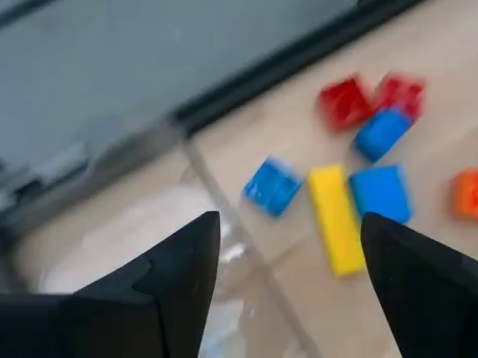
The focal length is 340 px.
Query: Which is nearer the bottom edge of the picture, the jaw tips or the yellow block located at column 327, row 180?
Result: the jaw tips
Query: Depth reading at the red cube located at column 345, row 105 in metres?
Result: about 0.248m
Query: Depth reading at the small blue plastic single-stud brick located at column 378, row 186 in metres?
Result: about 0.226m
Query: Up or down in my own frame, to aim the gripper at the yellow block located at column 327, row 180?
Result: down
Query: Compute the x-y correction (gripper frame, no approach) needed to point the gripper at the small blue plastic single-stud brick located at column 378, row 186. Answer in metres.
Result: 0.069m right, 0.030m down
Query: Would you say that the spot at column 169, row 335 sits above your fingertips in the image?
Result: no
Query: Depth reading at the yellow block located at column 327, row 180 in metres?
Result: about 0.245m
